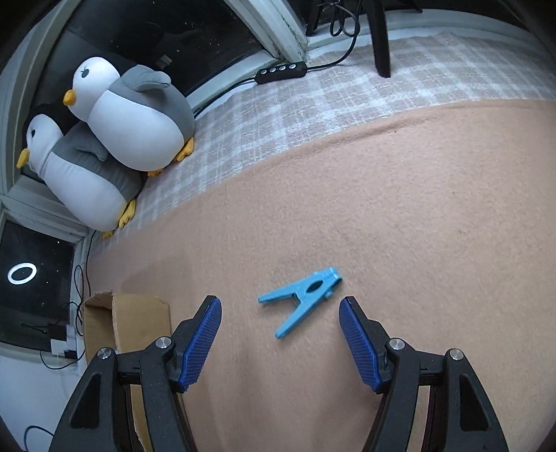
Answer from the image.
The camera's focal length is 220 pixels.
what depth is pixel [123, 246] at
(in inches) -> 11.8
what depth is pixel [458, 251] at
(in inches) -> 3.8
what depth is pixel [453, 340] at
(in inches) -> 3.2
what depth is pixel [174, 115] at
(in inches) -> 8.8
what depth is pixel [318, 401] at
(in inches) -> 4.2
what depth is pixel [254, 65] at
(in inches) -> 9.7
